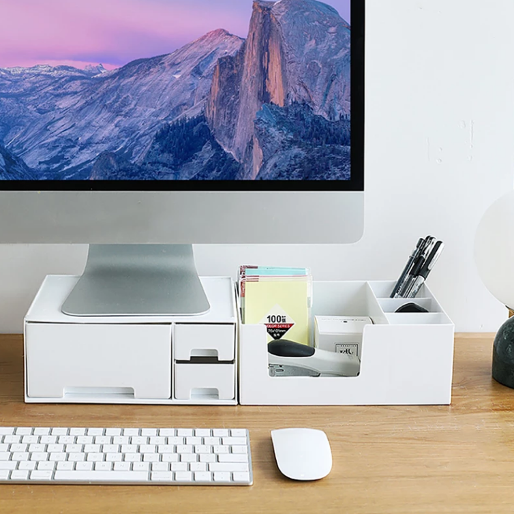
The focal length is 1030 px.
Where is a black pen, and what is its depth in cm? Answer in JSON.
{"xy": [416, 267], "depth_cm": 126.3}
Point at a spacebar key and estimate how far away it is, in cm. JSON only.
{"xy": [101, 476], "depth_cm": 98.0}
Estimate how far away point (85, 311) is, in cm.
113.4
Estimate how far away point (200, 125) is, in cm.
112.6
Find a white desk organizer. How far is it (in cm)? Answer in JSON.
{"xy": [384, 353], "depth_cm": 113.6}
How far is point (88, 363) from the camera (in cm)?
112.5
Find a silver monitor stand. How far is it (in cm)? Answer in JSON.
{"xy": [138, 282], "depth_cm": 118.9}
